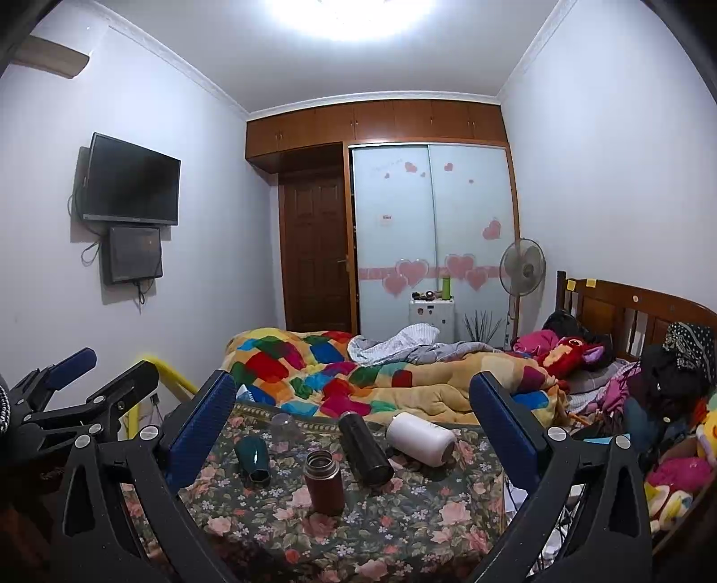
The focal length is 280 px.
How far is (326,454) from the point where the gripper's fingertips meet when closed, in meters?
0.342

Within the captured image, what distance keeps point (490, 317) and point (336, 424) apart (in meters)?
1.978

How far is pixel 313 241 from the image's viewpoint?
3055mm

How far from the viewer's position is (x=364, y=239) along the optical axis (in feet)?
7.847

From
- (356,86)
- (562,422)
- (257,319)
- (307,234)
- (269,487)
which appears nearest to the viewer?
(269,487)

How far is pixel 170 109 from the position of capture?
123.3 cm

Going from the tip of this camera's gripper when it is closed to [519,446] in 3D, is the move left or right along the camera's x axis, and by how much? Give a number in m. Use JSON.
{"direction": "right", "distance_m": 0.057}

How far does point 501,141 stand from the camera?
2006 millimetres

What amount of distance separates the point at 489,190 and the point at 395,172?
2.858ft

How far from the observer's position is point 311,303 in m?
3.157

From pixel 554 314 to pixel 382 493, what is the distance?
1480 millimetres

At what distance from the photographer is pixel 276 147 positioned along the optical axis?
2.335 meters

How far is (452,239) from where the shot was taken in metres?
2.252

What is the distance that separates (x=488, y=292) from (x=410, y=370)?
1614 millimetres

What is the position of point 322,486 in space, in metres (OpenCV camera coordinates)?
(-0.041, 0.294, 0.356)

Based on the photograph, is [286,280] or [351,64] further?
[286,280]

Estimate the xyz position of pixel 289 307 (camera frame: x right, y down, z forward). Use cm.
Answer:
(-70.0, 12.6, 321.2)

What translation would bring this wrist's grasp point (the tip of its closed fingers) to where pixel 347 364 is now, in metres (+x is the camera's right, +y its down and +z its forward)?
(-0.011, 0.251, 1.028)

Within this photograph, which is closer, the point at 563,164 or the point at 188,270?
the point at 563,164

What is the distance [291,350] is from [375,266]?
1.396 meters

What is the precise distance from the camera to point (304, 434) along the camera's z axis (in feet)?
2.010

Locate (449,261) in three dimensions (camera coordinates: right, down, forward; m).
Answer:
(0.869, -0.306, 2.281)

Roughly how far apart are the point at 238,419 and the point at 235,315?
5.507 ft

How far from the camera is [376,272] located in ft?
7.920

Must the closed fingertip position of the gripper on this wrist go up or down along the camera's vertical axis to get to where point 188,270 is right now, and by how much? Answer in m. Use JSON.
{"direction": "up", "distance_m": 0.220}

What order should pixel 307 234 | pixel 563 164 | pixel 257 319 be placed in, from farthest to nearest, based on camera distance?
pixel 307 234 > pixel 257 319 > pixel 563 164

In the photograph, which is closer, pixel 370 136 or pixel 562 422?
pixel 562 422
